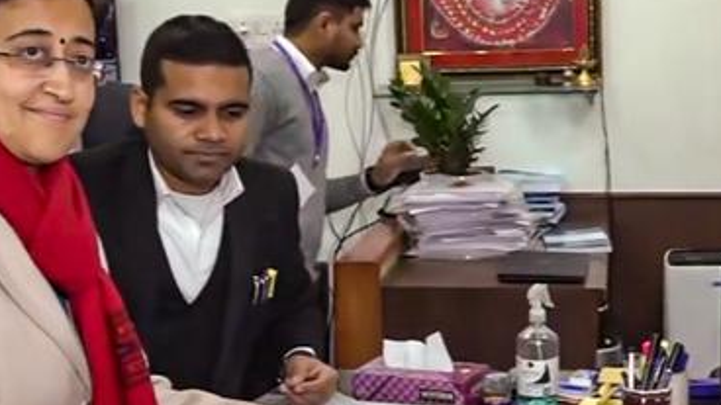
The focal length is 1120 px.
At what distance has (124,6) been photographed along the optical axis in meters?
4.08

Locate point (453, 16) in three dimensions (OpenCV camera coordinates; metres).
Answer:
(0.32, -0.63, 3.83)

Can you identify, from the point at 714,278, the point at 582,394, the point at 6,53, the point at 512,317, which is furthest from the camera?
the point at 714,278

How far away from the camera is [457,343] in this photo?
2901 millimetres

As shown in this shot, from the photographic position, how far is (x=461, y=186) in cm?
332

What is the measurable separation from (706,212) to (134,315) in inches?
94.4

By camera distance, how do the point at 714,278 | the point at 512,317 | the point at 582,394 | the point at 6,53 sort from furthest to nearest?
the point at 714,278 > the point at 512,317 > the point at 582,394 > the point at 6,53

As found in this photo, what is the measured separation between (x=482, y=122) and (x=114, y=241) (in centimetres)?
200

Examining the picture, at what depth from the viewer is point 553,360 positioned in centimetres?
182

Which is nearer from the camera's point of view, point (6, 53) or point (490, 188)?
point (6, 53)

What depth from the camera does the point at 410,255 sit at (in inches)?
129

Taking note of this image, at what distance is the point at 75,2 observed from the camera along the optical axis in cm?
140

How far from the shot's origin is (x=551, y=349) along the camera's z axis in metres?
1.82

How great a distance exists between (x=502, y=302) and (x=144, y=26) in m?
1.88

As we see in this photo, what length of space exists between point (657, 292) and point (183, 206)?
90.3 inches

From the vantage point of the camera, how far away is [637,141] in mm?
3762

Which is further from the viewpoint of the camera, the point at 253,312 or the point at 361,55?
the point at 361,55

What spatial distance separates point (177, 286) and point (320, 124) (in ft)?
4.33

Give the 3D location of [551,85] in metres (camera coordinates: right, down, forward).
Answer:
(0.64, -0.40, 3.75)

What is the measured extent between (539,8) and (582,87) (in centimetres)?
30

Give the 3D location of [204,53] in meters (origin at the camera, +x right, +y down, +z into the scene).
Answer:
(-0.27, -0.26, 2.06)

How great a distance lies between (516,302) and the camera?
284 cm

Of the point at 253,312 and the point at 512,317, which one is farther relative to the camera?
the point at 512,317
